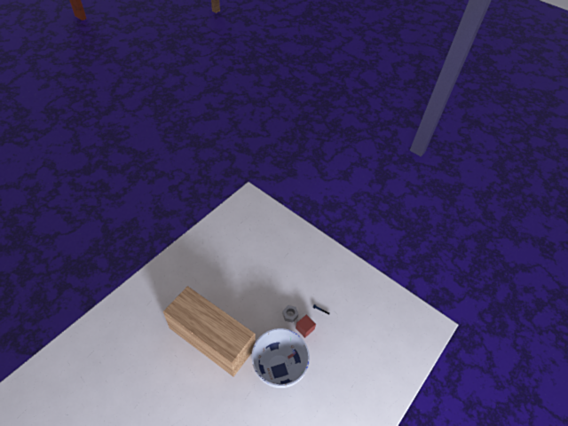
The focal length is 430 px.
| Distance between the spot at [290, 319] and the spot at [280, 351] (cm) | 7.6 |
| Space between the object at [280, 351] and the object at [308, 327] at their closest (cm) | 3.1 |
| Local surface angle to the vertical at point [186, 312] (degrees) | 90 |
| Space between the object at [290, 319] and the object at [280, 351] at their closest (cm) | 5.2 |
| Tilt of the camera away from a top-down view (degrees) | 38 |
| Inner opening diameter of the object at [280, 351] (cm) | 11.2 |
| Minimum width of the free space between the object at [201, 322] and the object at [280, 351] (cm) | 0.6 |
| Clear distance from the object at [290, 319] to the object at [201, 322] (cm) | 9.3 |
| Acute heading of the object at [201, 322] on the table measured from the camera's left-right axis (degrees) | 35 |
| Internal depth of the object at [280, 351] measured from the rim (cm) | 6.0 |
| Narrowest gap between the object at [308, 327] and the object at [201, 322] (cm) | 10.2 |
